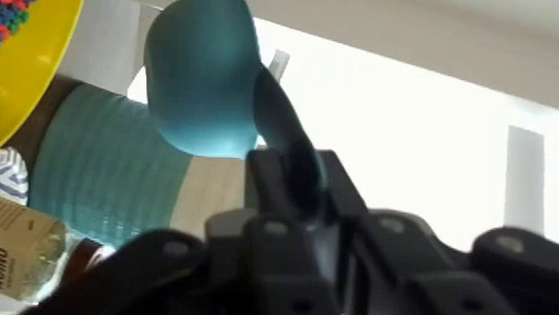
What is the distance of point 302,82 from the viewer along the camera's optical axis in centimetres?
181.5

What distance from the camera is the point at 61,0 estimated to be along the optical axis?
1.240 ft

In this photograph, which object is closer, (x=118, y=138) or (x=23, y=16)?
(x=23, y=16)

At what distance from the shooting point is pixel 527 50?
1.865 meters

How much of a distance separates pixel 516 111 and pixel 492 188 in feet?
0.671

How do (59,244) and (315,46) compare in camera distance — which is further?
(315,46)

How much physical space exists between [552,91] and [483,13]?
0.283 meters

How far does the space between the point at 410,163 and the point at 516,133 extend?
0.272 m

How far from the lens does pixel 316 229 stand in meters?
0.150

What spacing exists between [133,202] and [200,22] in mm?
413

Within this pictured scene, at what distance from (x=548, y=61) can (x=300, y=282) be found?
1870 mm

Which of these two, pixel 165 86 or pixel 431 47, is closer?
pixel 165 86

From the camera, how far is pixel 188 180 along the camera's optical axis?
0.605m

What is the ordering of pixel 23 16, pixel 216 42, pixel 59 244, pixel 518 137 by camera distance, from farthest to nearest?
pixel 518 137, pixel 59 244, pixel 23 16, pixel 216 42

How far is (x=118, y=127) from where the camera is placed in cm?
61.4

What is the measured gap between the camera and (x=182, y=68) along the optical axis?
20.4 centimetres

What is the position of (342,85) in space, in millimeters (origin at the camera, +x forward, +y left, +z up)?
(1820, -153, 181)

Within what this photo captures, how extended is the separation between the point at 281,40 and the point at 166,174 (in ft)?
4.246

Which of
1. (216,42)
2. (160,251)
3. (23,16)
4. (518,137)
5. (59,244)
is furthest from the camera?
(518,137)

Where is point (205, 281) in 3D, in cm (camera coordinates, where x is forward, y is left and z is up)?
(12.0, 1.3, -2.1)

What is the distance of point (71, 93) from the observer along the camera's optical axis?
622mm

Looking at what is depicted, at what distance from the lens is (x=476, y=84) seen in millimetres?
1788

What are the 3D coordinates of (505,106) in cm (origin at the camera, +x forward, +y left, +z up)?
(181.3, -53.1, 12.5)
